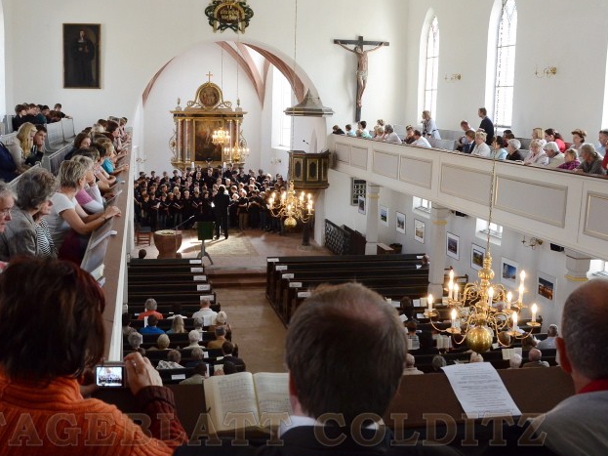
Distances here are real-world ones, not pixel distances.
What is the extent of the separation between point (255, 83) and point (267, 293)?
15442 mm

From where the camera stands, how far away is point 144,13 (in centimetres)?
2158

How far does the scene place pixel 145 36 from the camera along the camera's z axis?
2169 cm

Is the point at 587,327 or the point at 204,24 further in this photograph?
the point at 204,24

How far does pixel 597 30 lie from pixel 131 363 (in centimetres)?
1436

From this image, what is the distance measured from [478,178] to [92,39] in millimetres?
12292

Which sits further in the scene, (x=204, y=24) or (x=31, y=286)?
(x=204, y=24)

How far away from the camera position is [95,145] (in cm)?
843

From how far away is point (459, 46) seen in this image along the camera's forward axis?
20160mm

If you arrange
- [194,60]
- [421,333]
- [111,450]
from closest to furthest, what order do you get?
[111,450] → [421,333] → [194,60]

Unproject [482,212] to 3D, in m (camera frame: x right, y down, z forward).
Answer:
(3.29, -0.29, 14.35)

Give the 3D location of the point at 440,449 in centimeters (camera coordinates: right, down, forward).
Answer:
(28, 46, 162)

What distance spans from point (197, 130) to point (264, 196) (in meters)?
5.38

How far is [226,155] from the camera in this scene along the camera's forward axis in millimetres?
30401

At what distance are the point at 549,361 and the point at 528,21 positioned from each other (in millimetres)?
9074

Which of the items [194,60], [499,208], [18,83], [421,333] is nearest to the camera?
[421,333]

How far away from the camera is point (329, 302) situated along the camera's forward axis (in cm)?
158

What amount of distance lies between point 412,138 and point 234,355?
9.69 m

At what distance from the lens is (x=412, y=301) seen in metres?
14.2

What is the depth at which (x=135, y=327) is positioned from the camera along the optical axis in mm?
11604

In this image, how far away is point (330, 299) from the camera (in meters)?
1.59

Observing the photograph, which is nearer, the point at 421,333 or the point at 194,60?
the point at 421,333

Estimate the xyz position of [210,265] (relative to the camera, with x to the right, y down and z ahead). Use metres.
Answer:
(-2.62, 1.04, 21.29)
